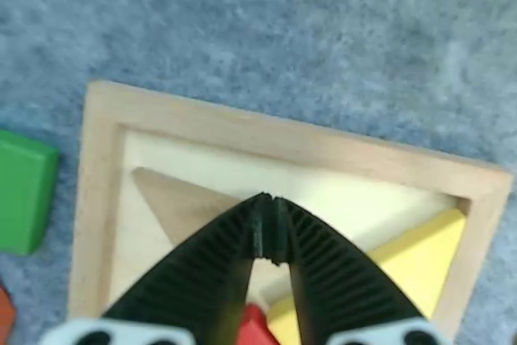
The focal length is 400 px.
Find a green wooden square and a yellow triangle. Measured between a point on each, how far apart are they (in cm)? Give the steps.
Green wooden square: pixel (29, 163), depth ≈ 11.5 cm
Yellow triangle: pixel (416, 259), depth ≈ 12.0 cm
Difference across the image ≈ 11.5 cm
Depth difference = 12.0 - 11.5 = 0.5 cm
Straight-line distance = √(difference across the image² + depth difference²) = √(11.5² + 0.5²) = 11.5 cm
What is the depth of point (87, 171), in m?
0.12
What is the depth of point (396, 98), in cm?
11.7
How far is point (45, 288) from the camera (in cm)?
13.5
